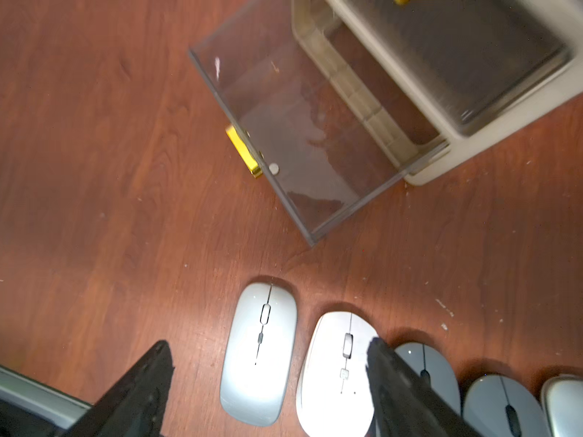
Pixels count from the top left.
Q: Along the gripper frame's vertical axis, how far is the white mouse at 338,367 from where the gripper points? Measure in meters.
A: down 0.108m
